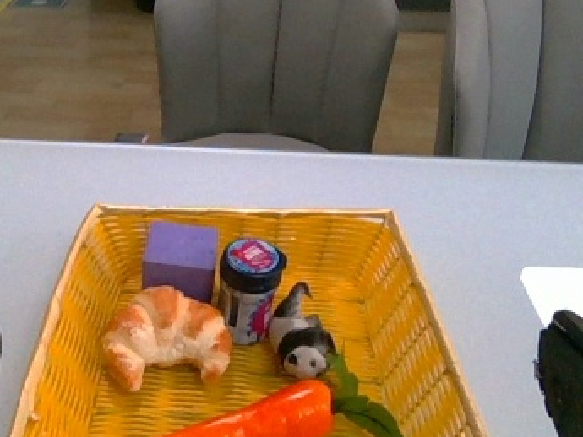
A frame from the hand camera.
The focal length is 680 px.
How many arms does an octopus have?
Eight arms
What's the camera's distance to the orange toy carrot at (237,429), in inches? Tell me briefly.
Depth: 17.7 inches.
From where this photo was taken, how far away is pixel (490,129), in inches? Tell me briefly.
Roughly 41.8 inches from the viewpoint.
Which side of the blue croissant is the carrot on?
The croissant is golden brown and cream, not blue, and the carrot is below it in the photo.
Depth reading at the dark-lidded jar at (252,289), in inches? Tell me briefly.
Around 19.8 inches.
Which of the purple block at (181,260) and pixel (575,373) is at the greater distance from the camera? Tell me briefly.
The purple block at (181,260).
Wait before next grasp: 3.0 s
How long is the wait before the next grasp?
3.0 s
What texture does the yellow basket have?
The basket has a woven, wicker-like texture.
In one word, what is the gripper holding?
Nothing
